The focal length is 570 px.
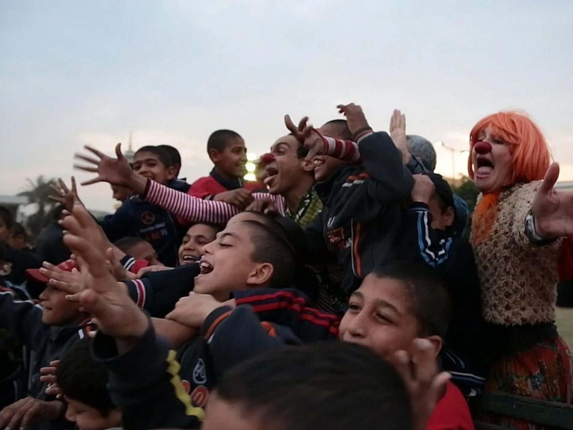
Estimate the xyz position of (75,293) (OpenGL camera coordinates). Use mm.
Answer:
(-559, -210, -1543)

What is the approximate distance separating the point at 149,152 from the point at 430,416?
3509 mm

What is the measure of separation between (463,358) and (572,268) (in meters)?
0.57

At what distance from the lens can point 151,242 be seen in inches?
147

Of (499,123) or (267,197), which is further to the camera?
(267,197)

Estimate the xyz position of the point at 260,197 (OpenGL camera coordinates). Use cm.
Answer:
(-15, 10, -323)

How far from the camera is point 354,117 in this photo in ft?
7.27

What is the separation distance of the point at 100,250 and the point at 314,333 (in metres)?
0.75

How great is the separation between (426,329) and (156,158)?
9.30 ft

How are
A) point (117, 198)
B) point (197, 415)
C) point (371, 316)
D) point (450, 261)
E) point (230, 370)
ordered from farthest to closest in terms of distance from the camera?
point (117, 198) > point (450, 261) > point (371, 316) > point (197, 415) > point (230, 370)

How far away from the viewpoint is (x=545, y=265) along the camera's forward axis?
202 centimetres

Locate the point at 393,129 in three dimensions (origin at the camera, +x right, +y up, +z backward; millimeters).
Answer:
(450, 362, -2366)

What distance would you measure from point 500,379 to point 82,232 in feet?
5.05

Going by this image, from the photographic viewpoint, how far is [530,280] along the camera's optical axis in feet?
6.57

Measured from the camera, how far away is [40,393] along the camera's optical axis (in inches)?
103

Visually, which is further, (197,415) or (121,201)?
(121,201)

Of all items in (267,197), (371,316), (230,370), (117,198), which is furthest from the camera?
(117,198)

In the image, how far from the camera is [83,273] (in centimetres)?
147

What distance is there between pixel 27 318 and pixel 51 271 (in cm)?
183

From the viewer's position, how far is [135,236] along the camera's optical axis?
376 centimetres

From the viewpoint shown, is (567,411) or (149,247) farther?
(149,247)

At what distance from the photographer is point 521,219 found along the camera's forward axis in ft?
6.28

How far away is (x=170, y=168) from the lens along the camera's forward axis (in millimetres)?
4406
